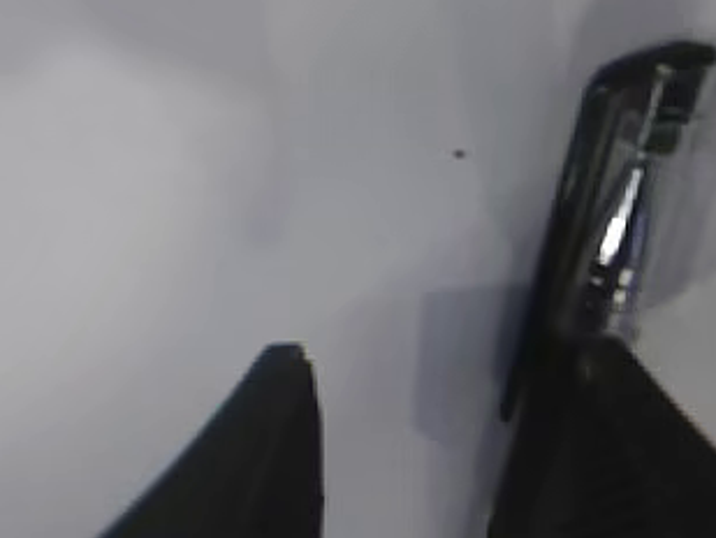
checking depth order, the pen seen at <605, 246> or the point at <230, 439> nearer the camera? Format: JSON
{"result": "point at <230, 439>"}
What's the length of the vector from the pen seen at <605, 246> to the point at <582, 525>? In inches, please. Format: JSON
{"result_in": 1.4}
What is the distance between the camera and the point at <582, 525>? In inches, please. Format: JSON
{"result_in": 4.2}
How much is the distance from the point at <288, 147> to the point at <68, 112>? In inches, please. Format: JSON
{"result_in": 1.0}
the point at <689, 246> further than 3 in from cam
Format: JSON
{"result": true}
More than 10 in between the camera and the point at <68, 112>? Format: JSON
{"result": false}
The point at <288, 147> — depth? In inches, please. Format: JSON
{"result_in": 5.4}
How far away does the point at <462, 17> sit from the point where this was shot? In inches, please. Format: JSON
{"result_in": 5.1}
